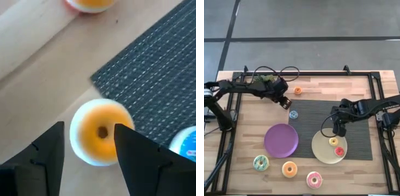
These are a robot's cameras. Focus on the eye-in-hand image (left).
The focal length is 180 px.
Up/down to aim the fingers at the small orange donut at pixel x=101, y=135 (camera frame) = down
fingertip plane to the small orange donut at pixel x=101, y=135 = 2.0 centimetres
